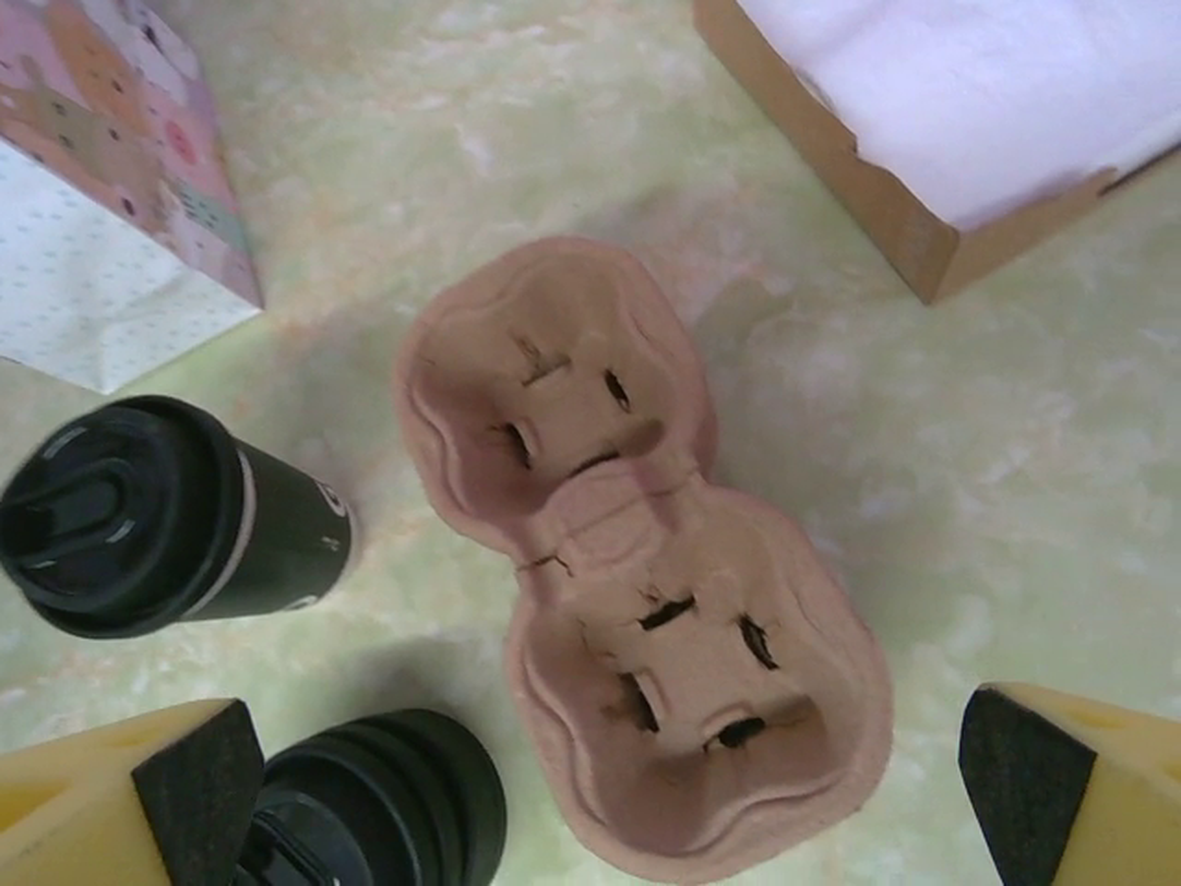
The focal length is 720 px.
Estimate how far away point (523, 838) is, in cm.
30.1
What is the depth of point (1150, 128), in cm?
28.0
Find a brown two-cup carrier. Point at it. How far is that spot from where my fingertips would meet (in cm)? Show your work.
Where the fingertips would meet: pixel (609, 725), depth ≈ 9.3 cm
Brown two-cup carrier: pixel (628, 610), depth ≈ 25.6 cm
Forward = object depth - fingertip depth = 25.6 - 9.3 = 16.3 cm
Right of the fingertips ≈ 1.0 cm
Down from the fingertips ≈ 2.3 cm
Straight-line distance = sqrt(forward^2 + right^2 + down^2) = sqrt(16.3^2 + 1.0^2 + 2.3^2) = 16.5 cm
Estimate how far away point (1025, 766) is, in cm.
8.0
